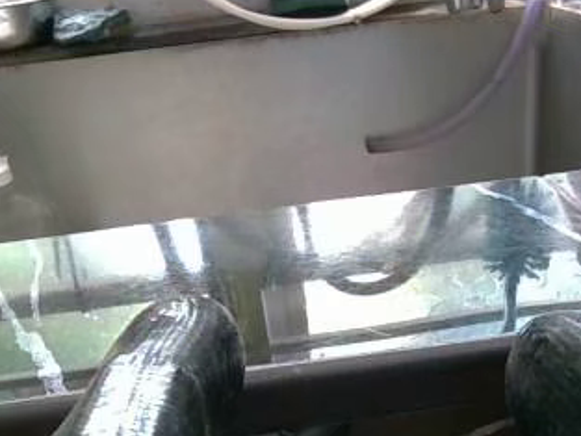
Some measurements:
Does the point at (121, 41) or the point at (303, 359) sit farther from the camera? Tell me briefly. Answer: The point at (121, 41) is deeper.
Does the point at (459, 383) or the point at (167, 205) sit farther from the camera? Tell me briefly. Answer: The point at (167, 205) is deeper.
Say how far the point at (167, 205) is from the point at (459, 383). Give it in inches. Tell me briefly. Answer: Looks like 19.8 inches.
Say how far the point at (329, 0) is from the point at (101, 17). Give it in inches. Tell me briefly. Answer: I get 6.6 inches.
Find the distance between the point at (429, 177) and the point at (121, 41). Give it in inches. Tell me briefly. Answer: Approximately 10.3 inches.
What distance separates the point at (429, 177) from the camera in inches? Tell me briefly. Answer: 24.4 inches, roughly.
